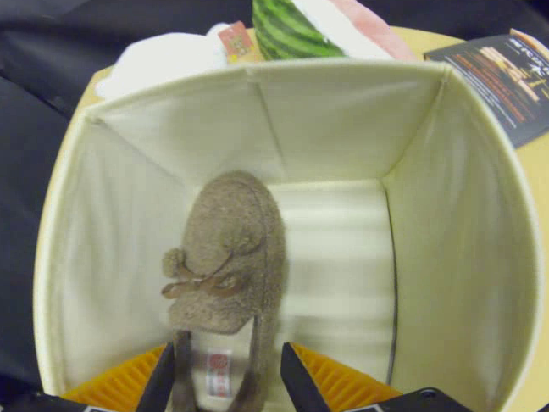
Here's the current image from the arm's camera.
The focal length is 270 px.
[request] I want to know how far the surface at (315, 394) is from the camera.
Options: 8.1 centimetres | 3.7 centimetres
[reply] 8.1 centimetres
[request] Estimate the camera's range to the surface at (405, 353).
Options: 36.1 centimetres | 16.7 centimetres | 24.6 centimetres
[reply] 16.7 centimetres
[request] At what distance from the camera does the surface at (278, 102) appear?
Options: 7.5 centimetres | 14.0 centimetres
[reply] 14.0 centimetres
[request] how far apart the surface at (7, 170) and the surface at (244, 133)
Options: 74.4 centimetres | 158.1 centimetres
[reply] 74.4 centimetres
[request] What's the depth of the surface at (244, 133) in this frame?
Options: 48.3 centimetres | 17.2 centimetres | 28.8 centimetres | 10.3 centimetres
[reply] 17.2 centimetres
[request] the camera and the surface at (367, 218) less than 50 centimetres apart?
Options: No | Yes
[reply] Yes
